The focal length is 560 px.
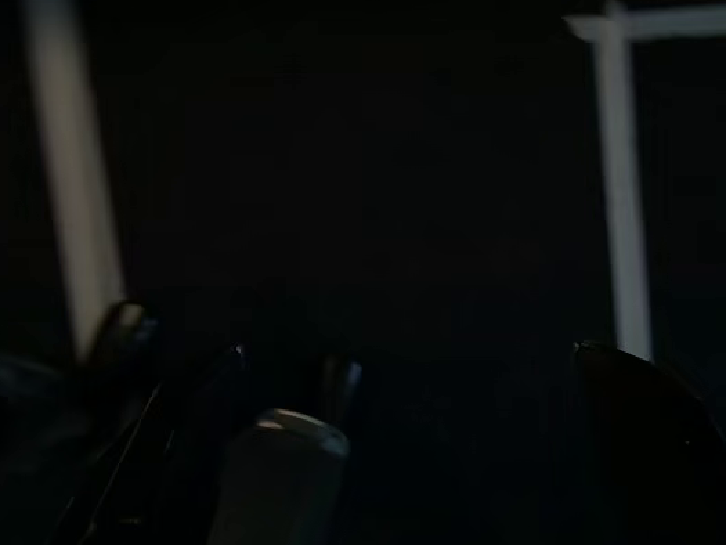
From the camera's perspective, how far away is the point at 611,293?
0.682 m

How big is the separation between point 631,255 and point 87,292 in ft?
2.162

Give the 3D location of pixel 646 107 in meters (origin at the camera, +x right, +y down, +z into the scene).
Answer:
(0.346, -0.202, 0.683)

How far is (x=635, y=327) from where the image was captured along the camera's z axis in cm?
68.2

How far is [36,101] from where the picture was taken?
0.672 metres

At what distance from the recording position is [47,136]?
67.0cm

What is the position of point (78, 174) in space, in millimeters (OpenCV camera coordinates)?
(-341, -117, 668)

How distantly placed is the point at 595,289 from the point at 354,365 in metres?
0.307

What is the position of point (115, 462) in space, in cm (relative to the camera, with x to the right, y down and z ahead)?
(-3.1, 2.4, 7.0)

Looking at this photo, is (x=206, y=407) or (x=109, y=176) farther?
(x=109, y=176)

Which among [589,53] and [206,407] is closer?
[206,407]

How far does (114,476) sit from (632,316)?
713 mm

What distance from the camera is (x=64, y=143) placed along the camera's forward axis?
26.36 inches

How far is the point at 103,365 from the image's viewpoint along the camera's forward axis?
2.009ft

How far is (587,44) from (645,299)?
0.319m

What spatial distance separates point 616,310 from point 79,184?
2.185 ft

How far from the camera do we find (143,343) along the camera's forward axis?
0.643m

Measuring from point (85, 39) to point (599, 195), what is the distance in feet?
2.140

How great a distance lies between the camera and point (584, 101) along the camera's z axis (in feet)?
2.238

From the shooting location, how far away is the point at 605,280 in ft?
2.235
